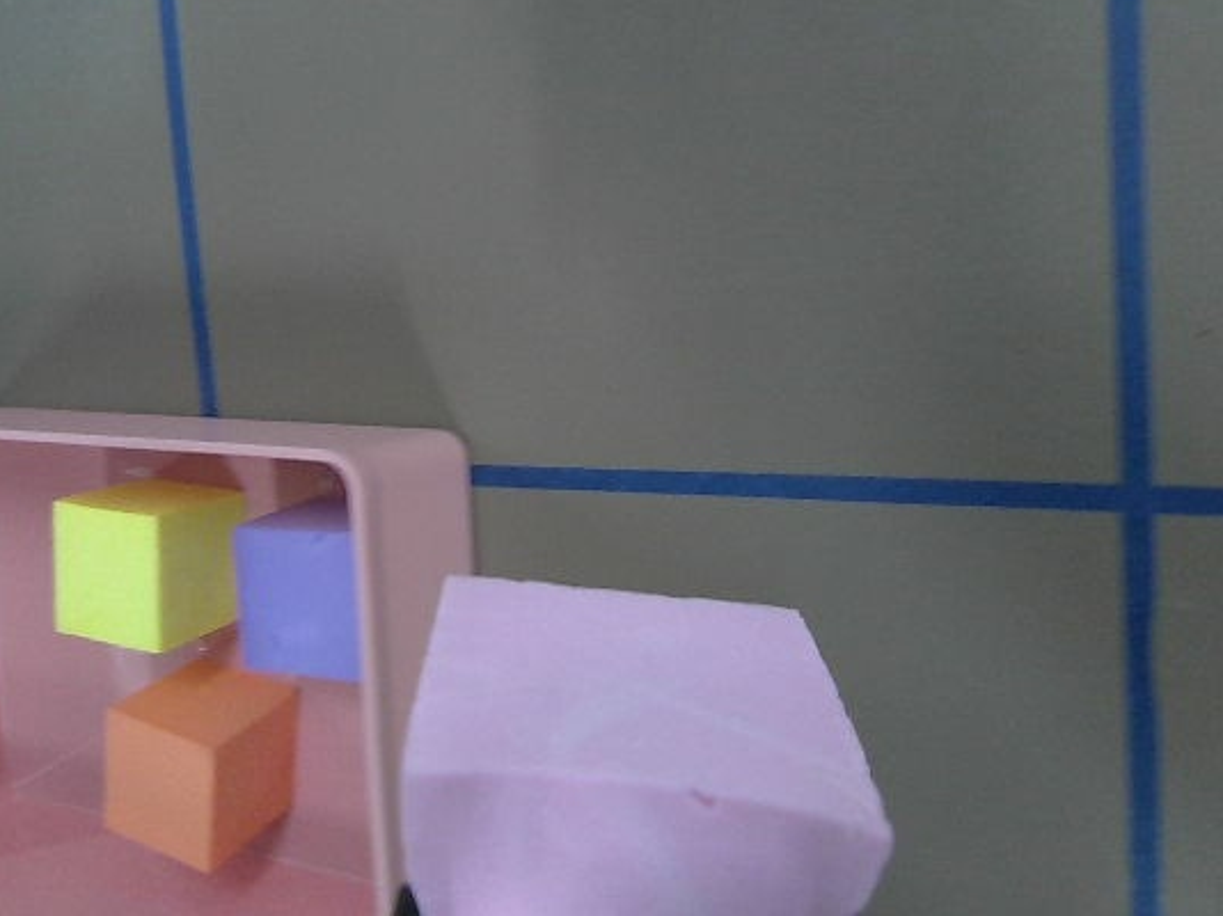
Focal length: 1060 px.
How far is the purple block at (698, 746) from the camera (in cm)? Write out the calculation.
Physical size: about 5.1 cm
Edges: (406, 746), (859, 746)
Size in the image = 859 - 406 = 453 px
Depth = focal length * physical size / size in the image = 1060 * 5.1 / 453 = 11.9 cm
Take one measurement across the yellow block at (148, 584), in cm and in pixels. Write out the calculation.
Physical size: about 8.2 cm
Edges: (148, 479), (148, 651)
Size in the image = 651 - 479 = 172 px
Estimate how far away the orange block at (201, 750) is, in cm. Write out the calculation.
Physical size: about 9.5 cm
Edges: (201, 660), (201, 869)
Size in the image = 869 - 660 = 209 px
Depth = focal length * physical size / size in the image = 1060 * 9.5 / 209 = 48.2 cm
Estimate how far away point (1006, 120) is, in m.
0.365
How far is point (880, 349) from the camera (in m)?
0.389
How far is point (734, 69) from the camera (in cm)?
40.0
